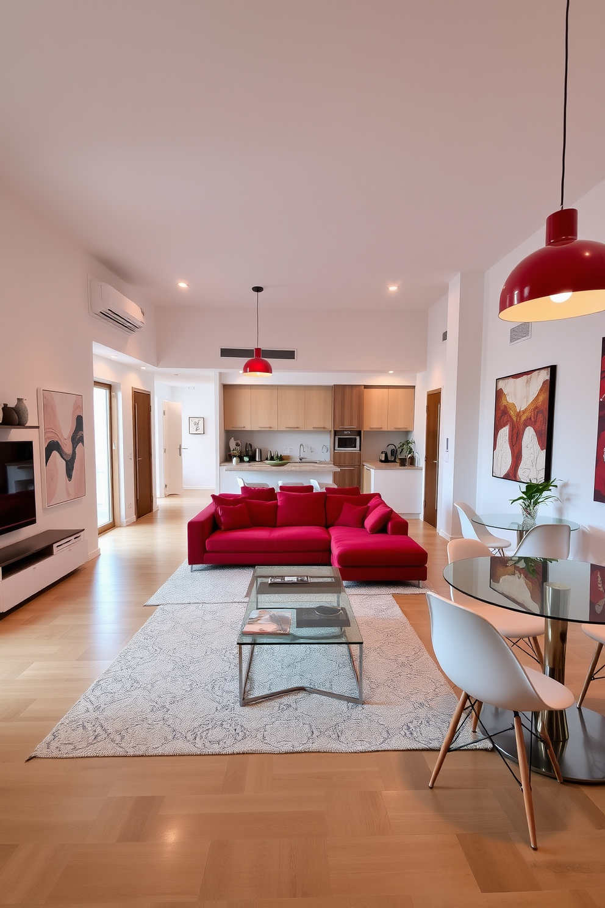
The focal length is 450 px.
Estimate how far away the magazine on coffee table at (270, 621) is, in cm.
273.4
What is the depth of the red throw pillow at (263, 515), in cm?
527.7
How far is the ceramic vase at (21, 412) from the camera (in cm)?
372.1
